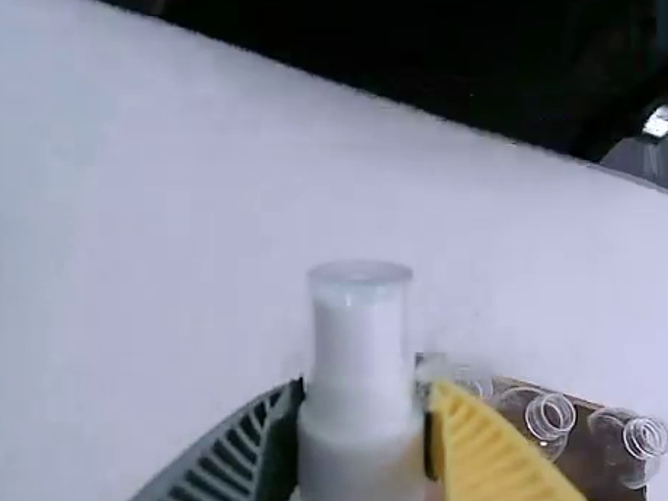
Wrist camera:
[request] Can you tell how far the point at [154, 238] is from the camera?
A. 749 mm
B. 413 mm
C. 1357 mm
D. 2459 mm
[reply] B
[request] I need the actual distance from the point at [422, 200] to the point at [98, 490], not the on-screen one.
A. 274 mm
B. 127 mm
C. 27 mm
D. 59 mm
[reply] A
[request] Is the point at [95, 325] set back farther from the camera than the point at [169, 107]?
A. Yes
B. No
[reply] B
